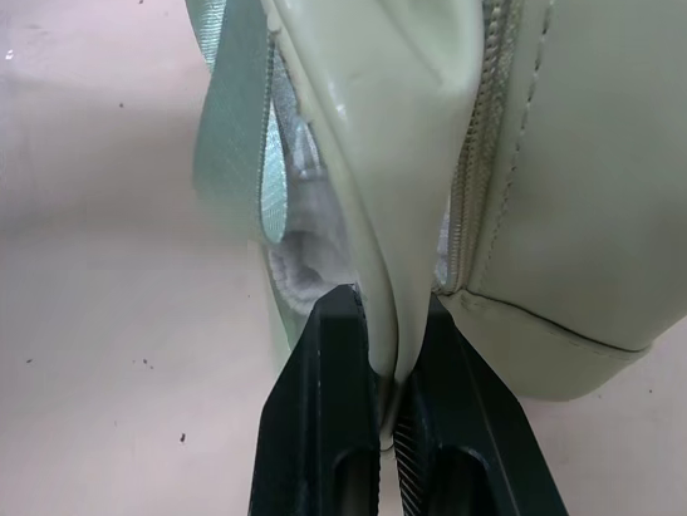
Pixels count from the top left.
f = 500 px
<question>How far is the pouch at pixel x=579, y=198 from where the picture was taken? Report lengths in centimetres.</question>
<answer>Depth: 8.1 cm.</answer>
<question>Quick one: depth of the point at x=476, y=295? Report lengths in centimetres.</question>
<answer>Looks like 10.6 cm.</answer>
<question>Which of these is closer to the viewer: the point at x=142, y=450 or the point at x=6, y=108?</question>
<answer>Should be the point at x=142, y=450.</answer>
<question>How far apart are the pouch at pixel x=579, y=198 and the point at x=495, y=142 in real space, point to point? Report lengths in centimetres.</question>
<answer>They're about 1.8 cm apart.</answer>
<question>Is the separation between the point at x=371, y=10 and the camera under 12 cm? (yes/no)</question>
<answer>Yes.</answer>
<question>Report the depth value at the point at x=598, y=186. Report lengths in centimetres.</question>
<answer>Depth: 7.9 cm.</answer>
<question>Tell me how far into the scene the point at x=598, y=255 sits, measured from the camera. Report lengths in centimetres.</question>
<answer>Close to 8.9 cm.</answer>
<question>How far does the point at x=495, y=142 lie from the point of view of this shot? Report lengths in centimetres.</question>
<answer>I'd say 7.6 cm.</answer>
